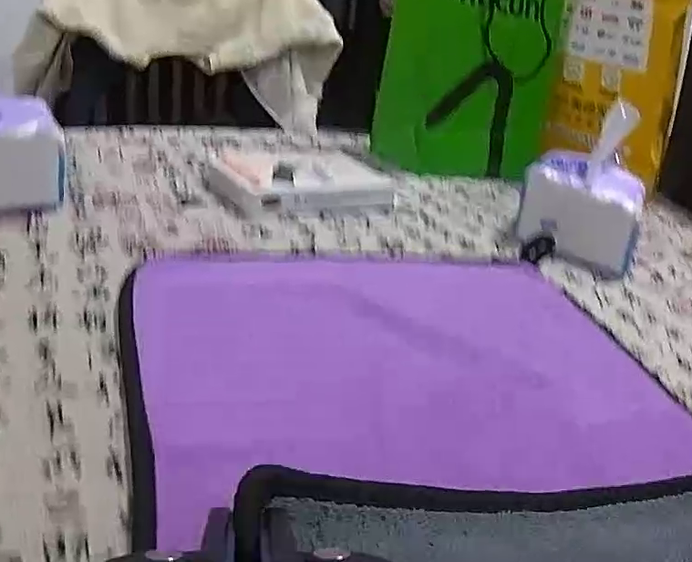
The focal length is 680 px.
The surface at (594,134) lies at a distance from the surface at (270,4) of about 2.9 feet.
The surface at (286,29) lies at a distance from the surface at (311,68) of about 0.4 feet.
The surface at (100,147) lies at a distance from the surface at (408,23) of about 1.1 feet.
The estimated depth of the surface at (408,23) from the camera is 2.3 feet.
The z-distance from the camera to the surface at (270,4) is 4.7 feet.
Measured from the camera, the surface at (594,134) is 2.6 feet away.
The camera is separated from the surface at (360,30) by 10.9 feet.
